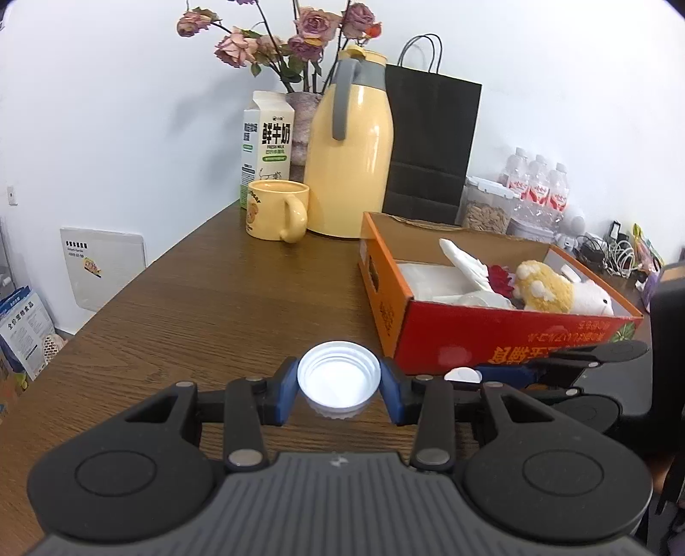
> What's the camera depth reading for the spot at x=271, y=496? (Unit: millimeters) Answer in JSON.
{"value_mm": 47}
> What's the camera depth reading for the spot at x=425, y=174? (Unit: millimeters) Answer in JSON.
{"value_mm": 591}
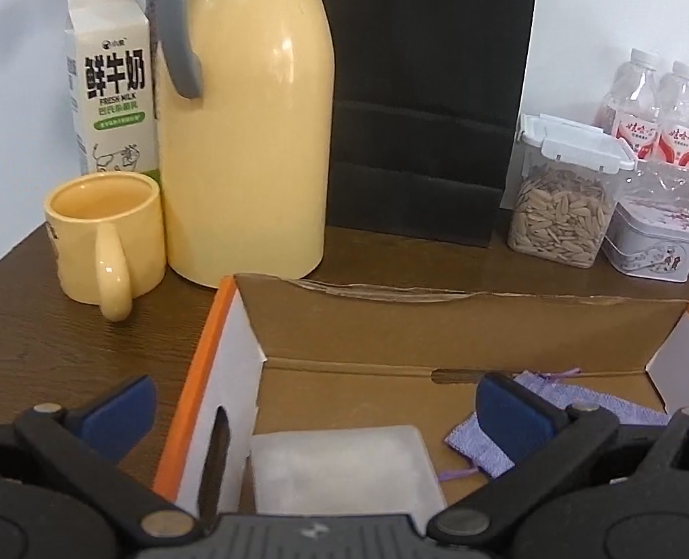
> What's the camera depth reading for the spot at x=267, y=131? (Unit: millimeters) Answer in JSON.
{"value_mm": 335}
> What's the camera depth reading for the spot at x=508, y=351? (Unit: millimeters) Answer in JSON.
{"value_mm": 324}
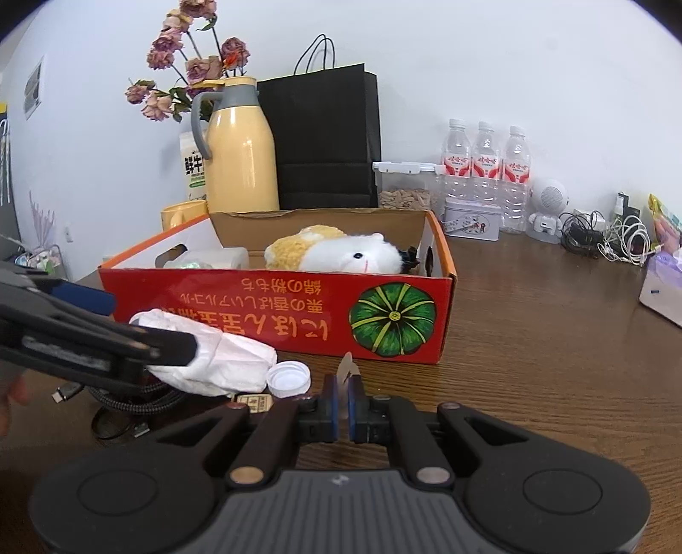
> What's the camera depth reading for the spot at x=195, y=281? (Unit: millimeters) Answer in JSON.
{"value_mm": 227}
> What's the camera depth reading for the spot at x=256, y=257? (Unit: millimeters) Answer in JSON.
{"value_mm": 452}
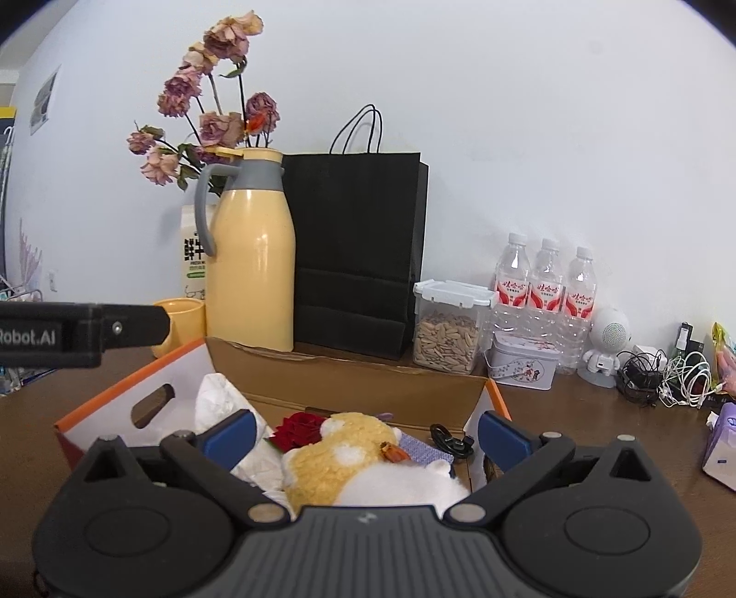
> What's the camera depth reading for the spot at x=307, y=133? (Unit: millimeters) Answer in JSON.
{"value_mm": 602}
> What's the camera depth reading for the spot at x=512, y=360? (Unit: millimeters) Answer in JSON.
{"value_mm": 477}
